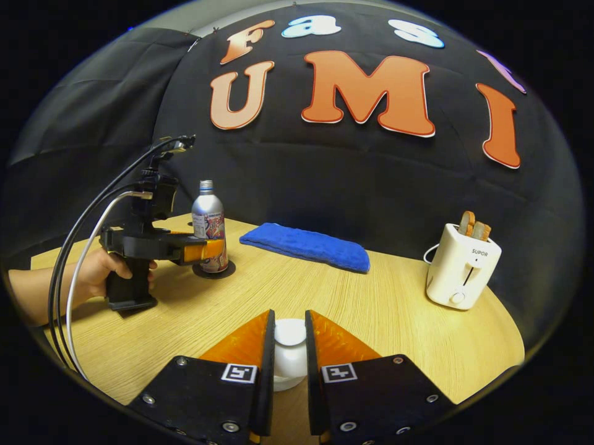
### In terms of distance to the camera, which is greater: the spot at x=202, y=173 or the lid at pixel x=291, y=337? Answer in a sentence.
As for the spot at x=202, y=173 and the lid at pixel x=291, y=337, the farther away is the spot at x=202, y=173.

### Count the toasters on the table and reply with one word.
One

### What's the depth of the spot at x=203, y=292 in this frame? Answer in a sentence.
The z-distance from the camera to the spot at x=203, y=292 is 29.5 cm.

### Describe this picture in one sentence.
Over a light wooden table, a hand holds a black and orange gripper at a metallic bottle, while another gripper in the foreground is around a white object, with a blue cloth, a white toaster and colourful letters on a black backdrop behind.

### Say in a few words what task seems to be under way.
Gripping objects with hand-held grippers

